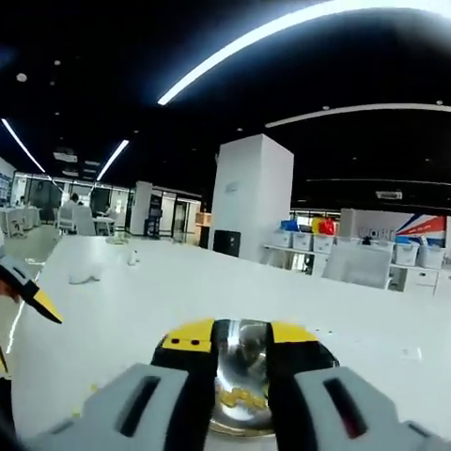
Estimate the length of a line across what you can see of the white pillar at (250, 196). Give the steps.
True span ≈ 141.0 cm
Edges: (213, 193), (290, 201)
Span in the image = √((290 - 213)² + (201 - 193)²) = 77 px
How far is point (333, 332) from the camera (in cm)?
39.1
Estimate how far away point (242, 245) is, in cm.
304.3
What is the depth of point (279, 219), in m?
3.376
